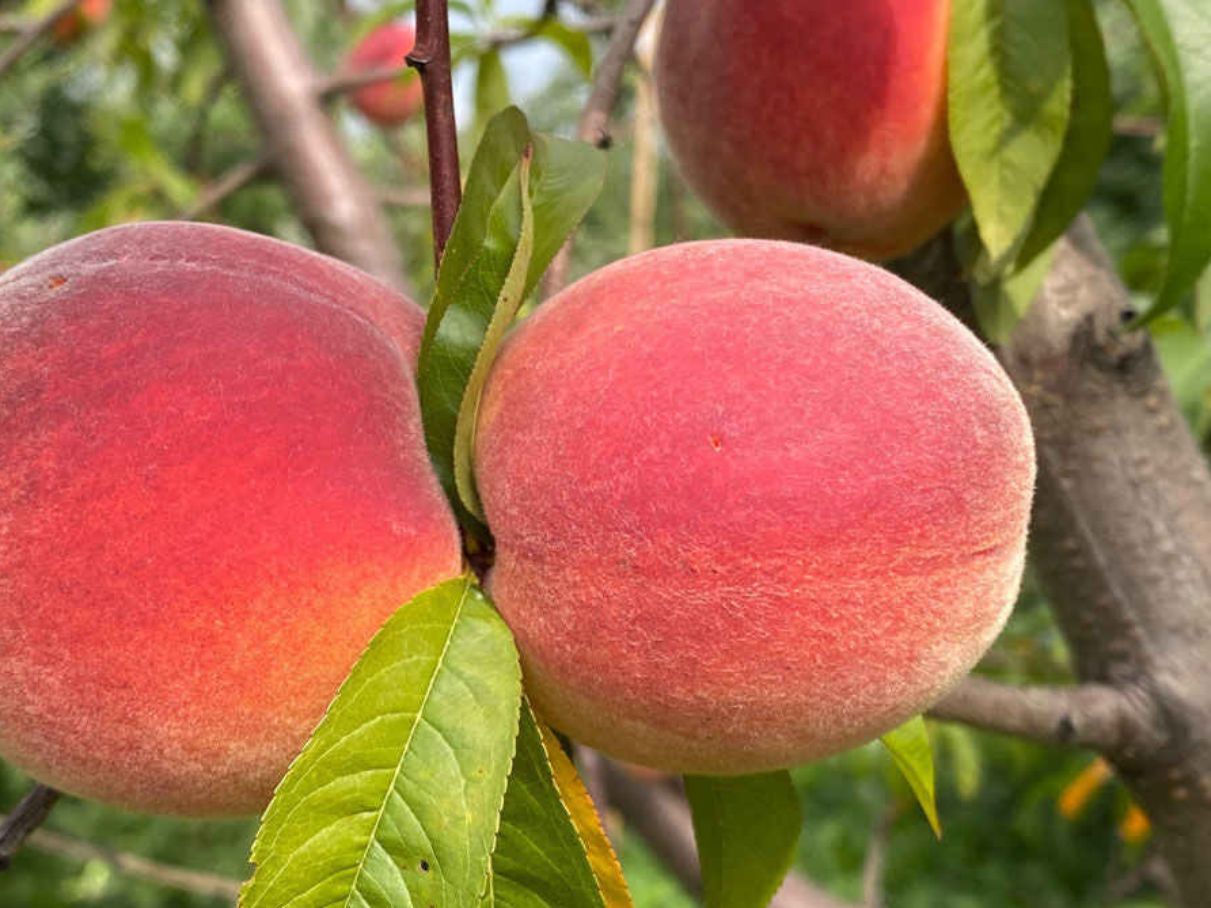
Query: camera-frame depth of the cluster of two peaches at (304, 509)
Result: 225 mm
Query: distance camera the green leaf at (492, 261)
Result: 237 mm
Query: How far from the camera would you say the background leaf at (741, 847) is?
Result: 274 mm
